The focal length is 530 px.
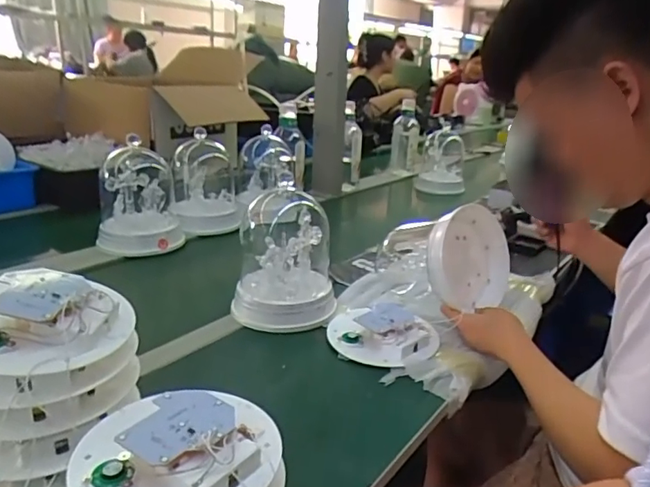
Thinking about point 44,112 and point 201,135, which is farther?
point 44,112

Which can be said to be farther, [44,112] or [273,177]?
[44,112]

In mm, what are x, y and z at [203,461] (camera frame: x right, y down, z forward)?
(-86, 155, 382)

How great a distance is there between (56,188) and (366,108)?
1.277 metres

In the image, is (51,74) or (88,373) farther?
(51,74)

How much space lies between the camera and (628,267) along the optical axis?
0.455m

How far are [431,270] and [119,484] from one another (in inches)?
17.54

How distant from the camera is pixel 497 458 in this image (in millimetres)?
861

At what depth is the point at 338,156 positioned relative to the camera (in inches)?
55.82

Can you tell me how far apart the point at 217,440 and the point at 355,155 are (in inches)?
43.33

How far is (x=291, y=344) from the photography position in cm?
69.4

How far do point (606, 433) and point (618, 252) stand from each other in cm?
49.1

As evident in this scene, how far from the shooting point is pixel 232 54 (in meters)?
1.456

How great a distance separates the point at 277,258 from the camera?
721 millimetres

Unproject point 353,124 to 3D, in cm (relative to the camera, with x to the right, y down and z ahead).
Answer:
(7.4, -30.5, 134.9)

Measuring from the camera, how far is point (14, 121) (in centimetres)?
143.4

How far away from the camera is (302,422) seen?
0.557 m

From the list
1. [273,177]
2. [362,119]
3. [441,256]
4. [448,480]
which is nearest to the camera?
[441,256]

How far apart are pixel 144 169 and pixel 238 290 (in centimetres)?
35.3

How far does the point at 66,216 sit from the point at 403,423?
0.902 metres

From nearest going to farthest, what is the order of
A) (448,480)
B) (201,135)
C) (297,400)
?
(297,400) → (448,480) → (201,135)

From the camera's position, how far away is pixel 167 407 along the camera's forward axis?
0.426 m

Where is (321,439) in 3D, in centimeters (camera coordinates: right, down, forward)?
(-0.3, 20.0, 53.8)
